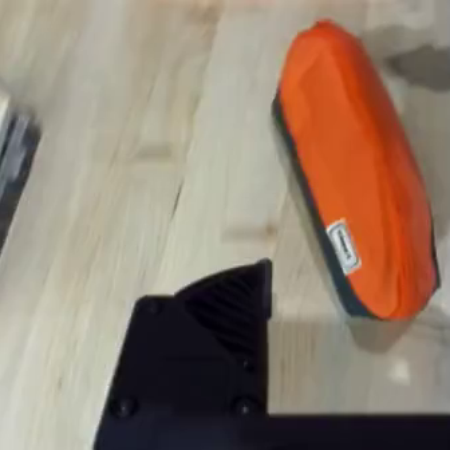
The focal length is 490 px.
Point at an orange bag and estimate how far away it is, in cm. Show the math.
Position in the image: (334, 109)
Endpoints: (306, 30), (409, 318)
Size in pixels = sqrt((409 - 306)**2 + (318 - 30)**2) = 306 px
True size ~ 22.5 cm
Depth = focal length * true size / size in pixels = 490 * 22.5 / 306 = 36.0 cm
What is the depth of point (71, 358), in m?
0.387
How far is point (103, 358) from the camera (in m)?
0.386
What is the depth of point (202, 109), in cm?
44.1
